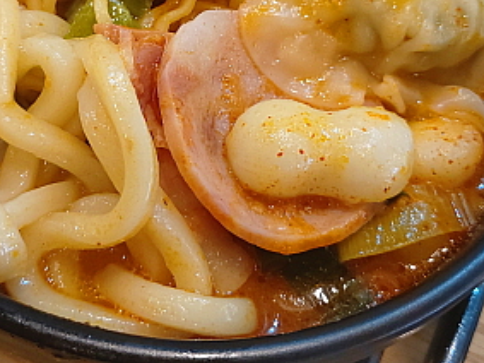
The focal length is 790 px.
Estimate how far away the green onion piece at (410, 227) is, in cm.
15.8
